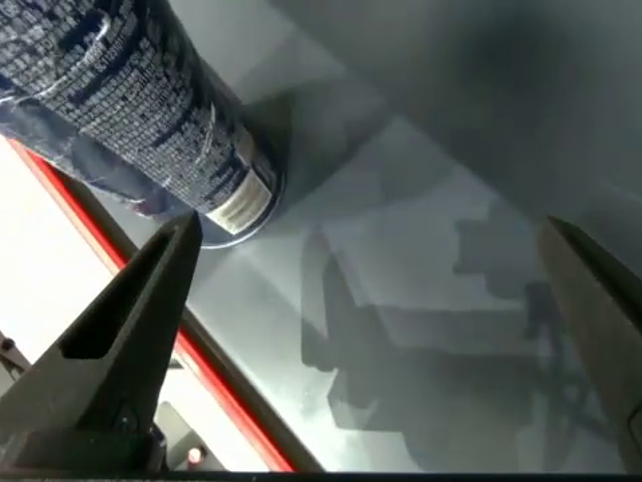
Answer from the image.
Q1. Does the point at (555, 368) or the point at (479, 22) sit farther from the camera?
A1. The point at (479, 22).

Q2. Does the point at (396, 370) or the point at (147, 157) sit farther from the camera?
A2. The point at (396, 370).

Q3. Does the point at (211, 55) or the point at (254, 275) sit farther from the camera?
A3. The point at (211, 55).

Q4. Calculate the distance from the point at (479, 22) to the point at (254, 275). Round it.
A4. Roughly 19cm.

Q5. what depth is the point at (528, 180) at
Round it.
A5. Roughly 22cm.

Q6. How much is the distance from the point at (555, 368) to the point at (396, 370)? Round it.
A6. Roughly 7cm.

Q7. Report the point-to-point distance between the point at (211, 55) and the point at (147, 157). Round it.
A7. Roughly 16cm.

